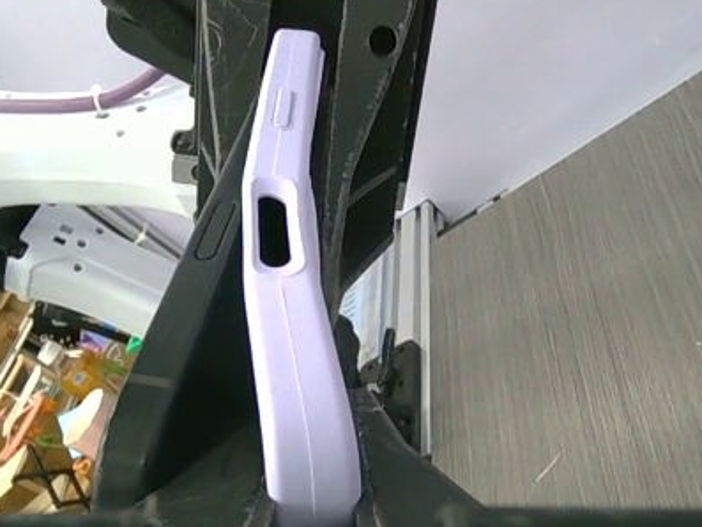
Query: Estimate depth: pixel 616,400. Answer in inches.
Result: 18.0 inches
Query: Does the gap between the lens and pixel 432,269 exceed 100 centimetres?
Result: No
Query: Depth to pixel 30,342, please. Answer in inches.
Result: 149.9 inches
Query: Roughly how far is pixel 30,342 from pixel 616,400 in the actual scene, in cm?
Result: 390.5 centimetres
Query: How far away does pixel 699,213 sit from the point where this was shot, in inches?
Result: 20.0 inches
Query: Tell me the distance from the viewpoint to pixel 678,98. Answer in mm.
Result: 605 millimetres
